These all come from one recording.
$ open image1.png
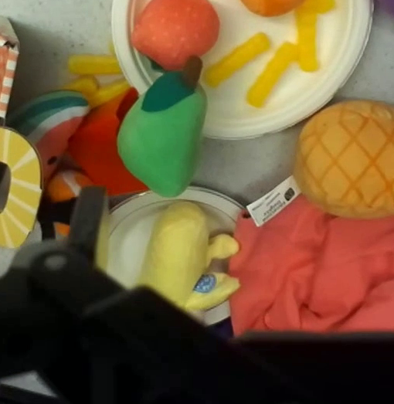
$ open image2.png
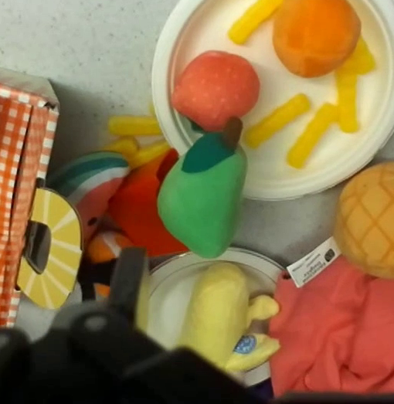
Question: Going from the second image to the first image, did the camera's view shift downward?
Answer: yes

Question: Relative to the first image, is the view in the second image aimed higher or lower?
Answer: higher

